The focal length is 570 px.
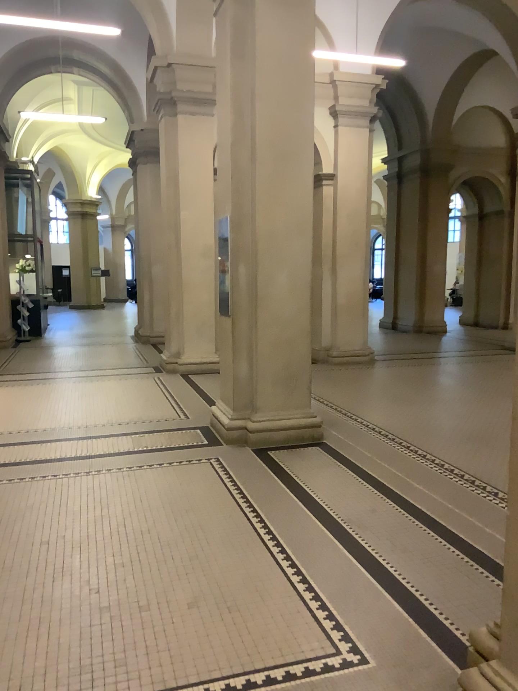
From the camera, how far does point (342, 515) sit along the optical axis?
3629 mm

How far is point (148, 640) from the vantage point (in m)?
2.40

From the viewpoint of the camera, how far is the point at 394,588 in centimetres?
280

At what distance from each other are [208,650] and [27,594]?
3.27 feet

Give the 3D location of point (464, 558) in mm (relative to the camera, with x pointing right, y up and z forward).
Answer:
(1113, -1192, 3092)

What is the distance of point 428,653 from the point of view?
2.32 metres

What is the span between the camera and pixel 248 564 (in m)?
3.02

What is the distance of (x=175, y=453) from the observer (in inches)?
191

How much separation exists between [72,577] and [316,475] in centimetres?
202

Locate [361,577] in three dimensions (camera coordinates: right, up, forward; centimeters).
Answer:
(52, -121, 289)

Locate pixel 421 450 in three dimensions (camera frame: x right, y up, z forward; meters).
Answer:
(1.38, -0.96, 4.86)

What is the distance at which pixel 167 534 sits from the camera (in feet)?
11.0

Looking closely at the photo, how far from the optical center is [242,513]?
12.0ft

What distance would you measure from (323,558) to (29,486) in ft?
7.48

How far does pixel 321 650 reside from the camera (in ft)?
7.66
